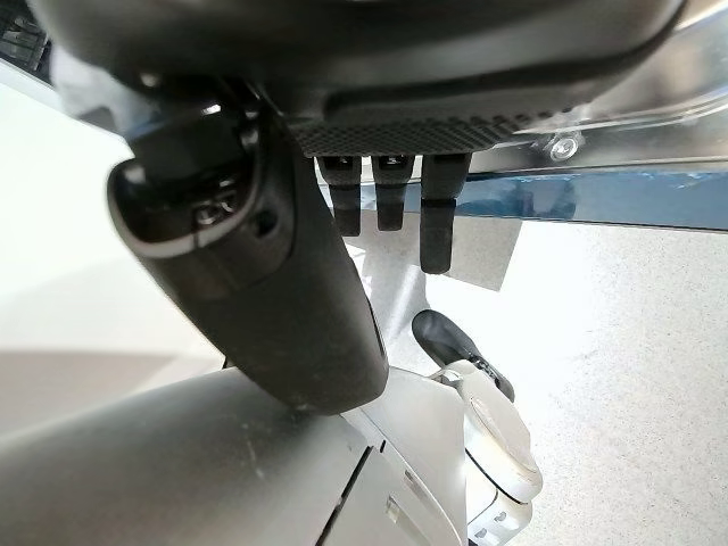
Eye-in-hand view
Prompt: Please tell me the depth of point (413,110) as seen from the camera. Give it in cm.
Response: ~6.0 cm

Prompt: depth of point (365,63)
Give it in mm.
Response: ~48 mm

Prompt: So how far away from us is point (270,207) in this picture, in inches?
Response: ~2.1 in

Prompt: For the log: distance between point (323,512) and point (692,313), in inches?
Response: ~26.7 in

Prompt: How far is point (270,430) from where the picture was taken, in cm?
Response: ~8.2 cm

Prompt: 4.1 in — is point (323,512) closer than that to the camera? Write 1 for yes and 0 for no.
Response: 1

